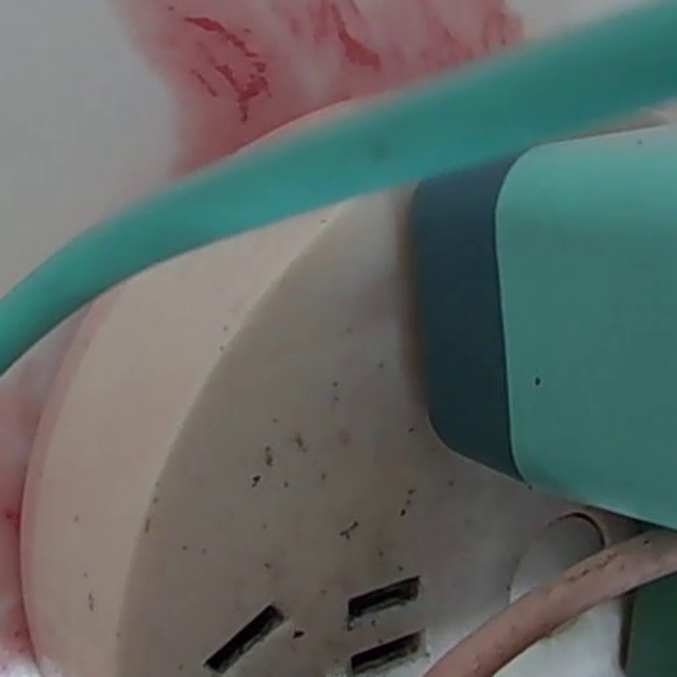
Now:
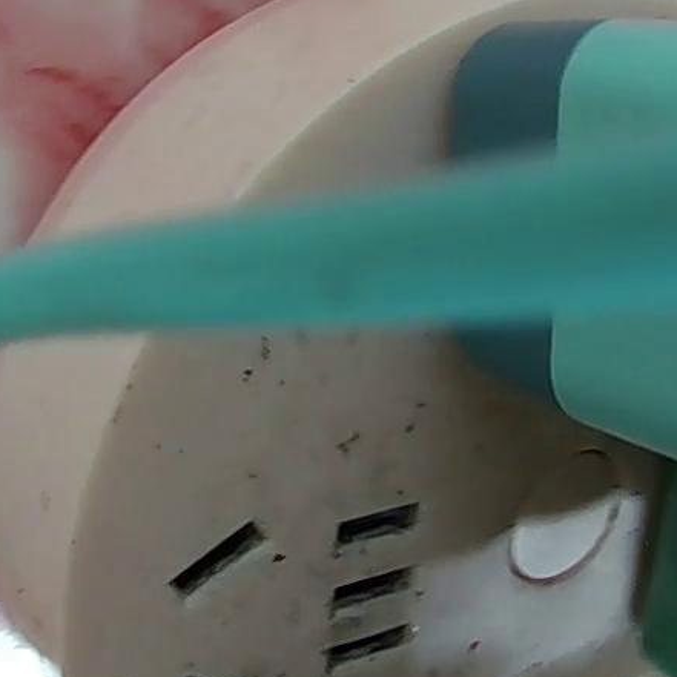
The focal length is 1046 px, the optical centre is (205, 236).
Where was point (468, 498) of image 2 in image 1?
moved
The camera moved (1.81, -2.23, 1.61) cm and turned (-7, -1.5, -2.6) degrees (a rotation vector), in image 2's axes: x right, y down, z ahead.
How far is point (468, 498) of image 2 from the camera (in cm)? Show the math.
Match in image 1: it moved, so can't triangulate
Depth ≈ 8.9 cm
